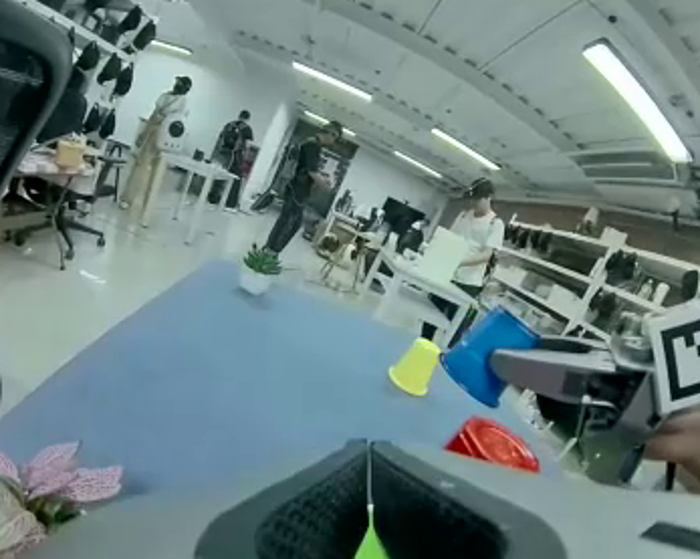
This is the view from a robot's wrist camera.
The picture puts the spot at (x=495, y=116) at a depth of 11 ft.
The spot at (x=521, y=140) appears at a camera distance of 12 ft.
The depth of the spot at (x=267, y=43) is 14 ft.
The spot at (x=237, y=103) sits 15 ft from the camera.
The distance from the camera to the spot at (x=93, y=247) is 6 ft.
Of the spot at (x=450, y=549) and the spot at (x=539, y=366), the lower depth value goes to the spot at (x=450, y=549).
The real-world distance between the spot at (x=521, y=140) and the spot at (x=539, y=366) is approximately 15 ft.
